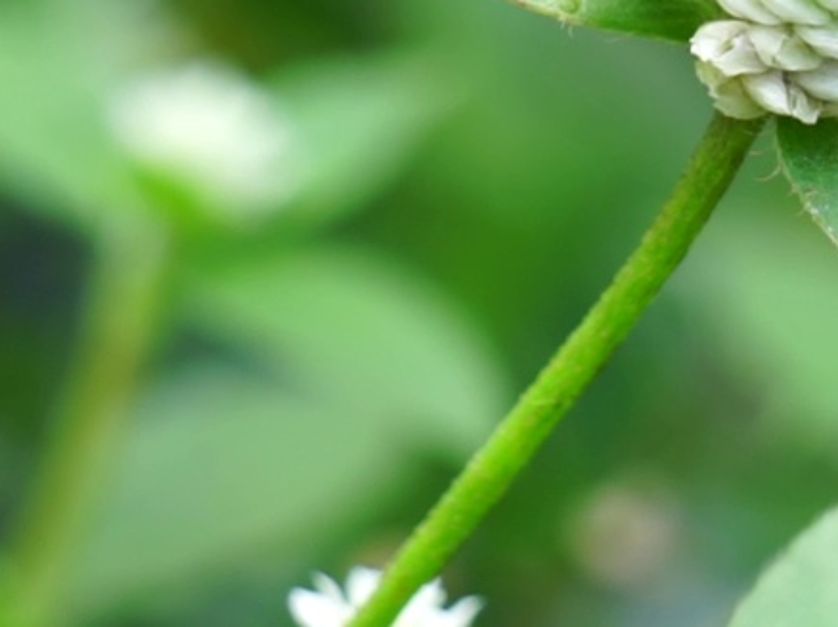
Compute the depth of the flower stalk at (569, 371) in camera coordinates. Round it. Roughly 18 centimetres.
